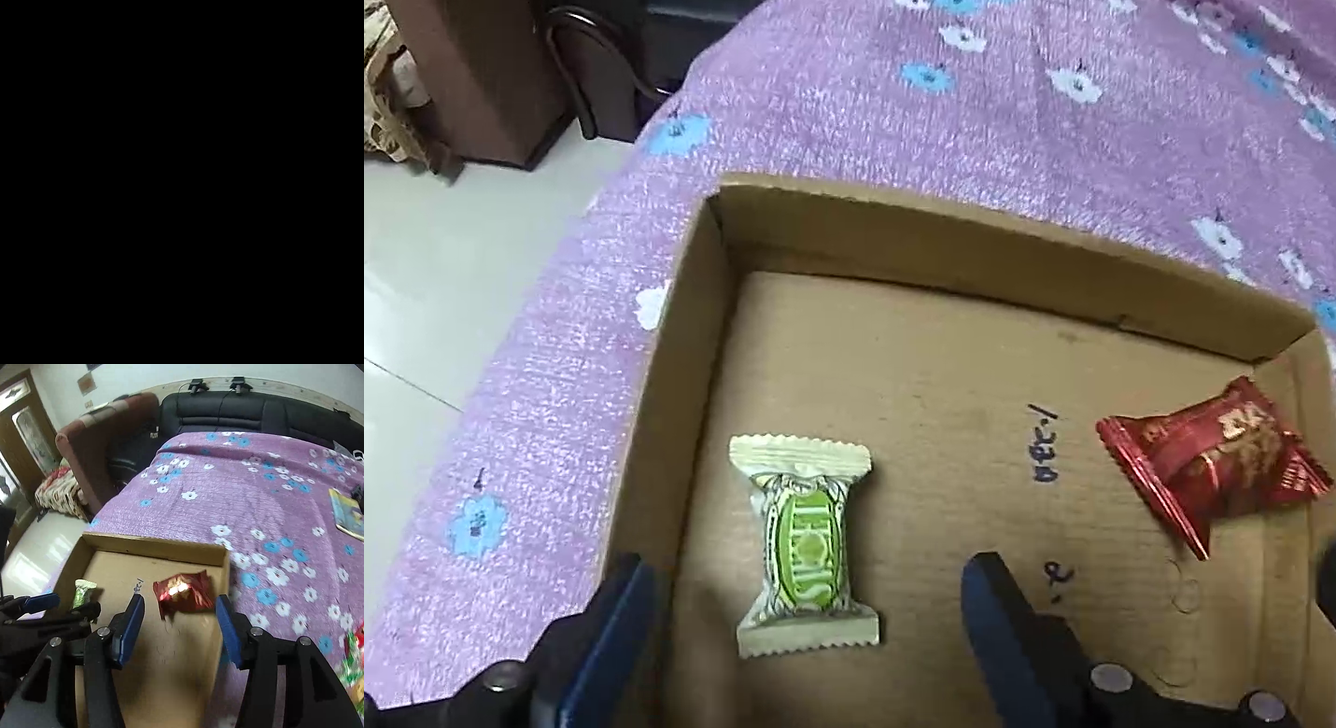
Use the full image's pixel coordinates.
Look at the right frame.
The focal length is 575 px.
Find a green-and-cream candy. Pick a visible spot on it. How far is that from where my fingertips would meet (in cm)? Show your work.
Where the fingertips would meet: pixel (804, 569), depth ≈ 13.1 cm
Green-and-cream candy: pixel (807, 547), depth ≈ 12.8 cm
Forward = object depth - fingertip depth = 12.8 - 13.1 = -0.3 cm
Right of the fingertips ≈ 0.1 cm
Down from the fingertips ≈ -0.6 cm
Total distance = √(forward² + right² + down²) = √((-0.3)² + 0.1² + (-0.6)²) = 0.7 cm
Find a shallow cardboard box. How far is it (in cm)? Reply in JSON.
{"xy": [999, 244], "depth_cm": 14.3}
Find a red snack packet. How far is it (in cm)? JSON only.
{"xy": [1214, 462], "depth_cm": 12.5}
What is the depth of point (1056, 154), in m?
0.19
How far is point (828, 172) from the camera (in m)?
0.18
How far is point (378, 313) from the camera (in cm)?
106.1
